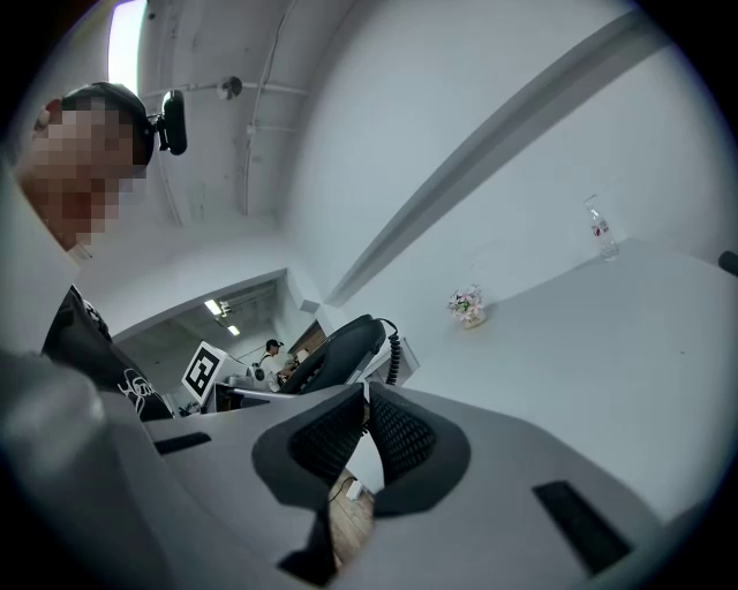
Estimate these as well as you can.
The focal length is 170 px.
Prompt: what is distance of the spot at column 418, row 164 to the camera
Use a full sentence.
Response: Measured from the camera, the spot at column 418, row 164 is 0.71 m away.

Prompt: What's the camera depth reading for the handset at column 334, row 352? Use a full sentence.
Response: From where the picture was taken, the handset at column 334, row 352 is about 0.18 m away.

Prompt: Which of the two, the spot at column 443, row 141 or the spot at column 321, row 318, is further from the camera? Use a full sentence.
Response: Of the pair the spot at column 443, row 141 and the spot at column 321, row 318, the one farther out is the spot at column 321, row 318.

Prompt: distance between the spot at column 418, row 164 and the handset at column 334, row 352? Reply in plain English.
Response: Straight-line distance, the spot at column 418, row 164 to the handset at column 334, row 352: 0.91 m.

Prompt: Can you tell if the spot at column 294, row 225 is more than 0.87 m away from the camera?
Response: yes

Prompt: Say how far the spot at column 236, row 333 is from the spot at column 321, row 318. Use a full sentence.
Response: In the real scene, the spot at column 236, row 333 and the spot at column 321, row 318 are separated by 4.28 m, point to point.

Prompt: Given the spot at column 236, row 333 and the spot at column 373, row 256, return the one closer to the camera. Use a full sentence.
Response: Between the spot at column 236, row 333 and the spot at column 373, row 256, the one closer to the camera is the spot at column 373, row 256.

Prompt: What is the distance between the camera and the spot at column 281, row 186? Use a full sentence.
Response: Looking through the camera, the spot at column 281, row 186 is about 1.78 m away.

